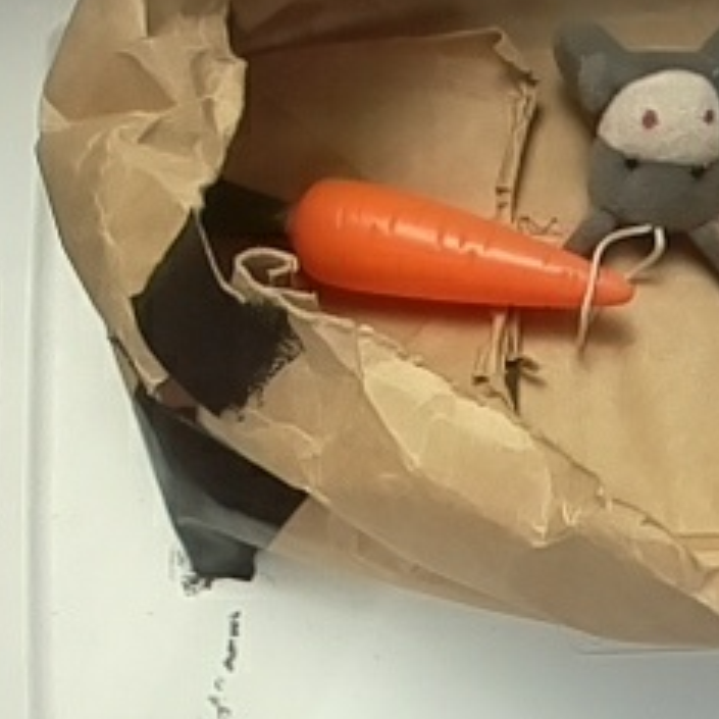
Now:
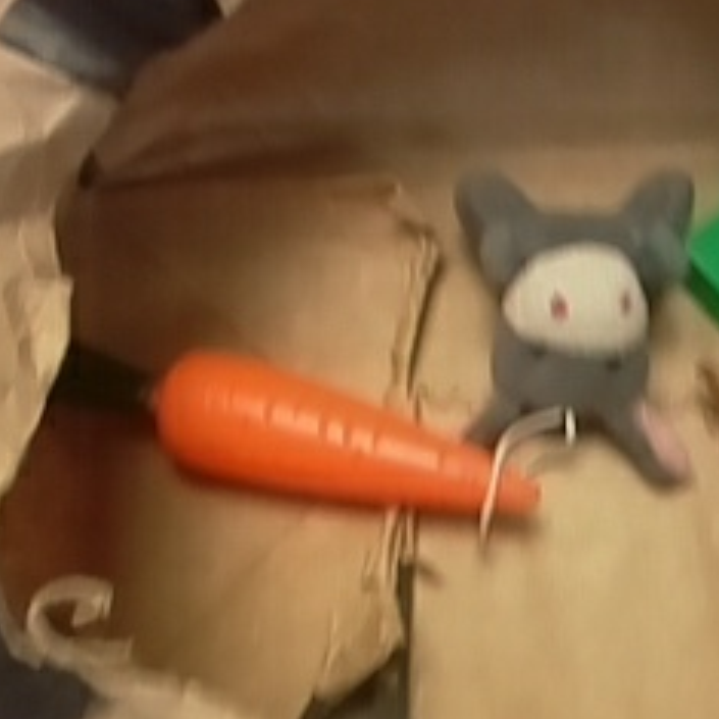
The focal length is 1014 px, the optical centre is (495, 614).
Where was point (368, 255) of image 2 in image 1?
[475, 102]
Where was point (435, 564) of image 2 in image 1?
[538, 366]
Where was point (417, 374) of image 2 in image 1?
[520, 205]
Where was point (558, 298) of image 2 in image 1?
[649, 111]
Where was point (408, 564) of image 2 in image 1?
[514, 365]
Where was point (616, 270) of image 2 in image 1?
[701, 86]
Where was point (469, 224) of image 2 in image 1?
[566, 68]
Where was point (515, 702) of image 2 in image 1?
[612, 489]
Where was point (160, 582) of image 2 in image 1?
hidden
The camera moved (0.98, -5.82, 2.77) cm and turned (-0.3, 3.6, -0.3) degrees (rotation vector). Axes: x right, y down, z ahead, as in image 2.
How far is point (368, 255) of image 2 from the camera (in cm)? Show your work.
Same point in image 1: (475, 102)
Lens distortion: too large to triangulate
Depth by eye ≈ 26.5 cm
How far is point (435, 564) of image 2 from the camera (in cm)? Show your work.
Same point in image 1: (538, 366)
Lens distortion: small
Corrected for the turn = (538, 366) rotated by (0.3, -3.6, 0.3) degrees = (476, 361)
Parallax in y = 361 − 564 = -203 px
Pixels from centre = 361 − 614 = -253 px
Depth = (focal length × move down − pixels from centre × move ahead) ÷ parallax = (1014 × (-5.82) − (-253) × 2.77) ÷ (-203) = (-5901.48 − (-700.81)) ÷ (-203) = -5200.67 ÷ (-203) = 25.6 cm
